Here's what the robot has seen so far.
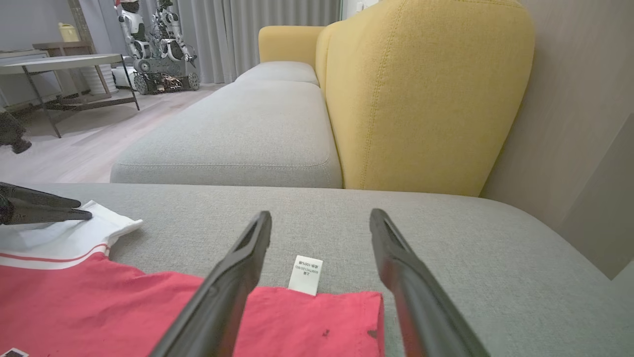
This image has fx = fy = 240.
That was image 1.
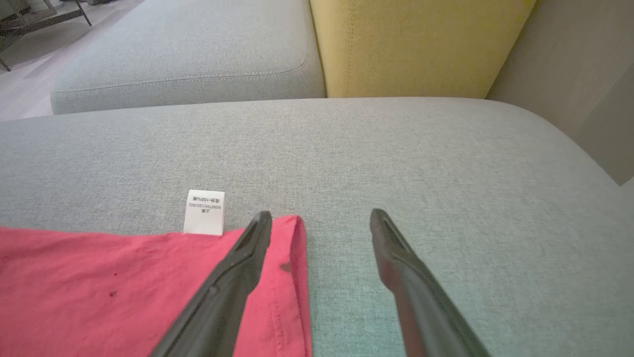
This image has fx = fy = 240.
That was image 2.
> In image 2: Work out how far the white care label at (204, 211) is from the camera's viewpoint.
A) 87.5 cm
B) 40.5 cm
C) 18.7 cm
C)
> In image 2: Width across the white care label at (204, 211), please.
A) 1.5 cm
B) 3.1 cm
B)
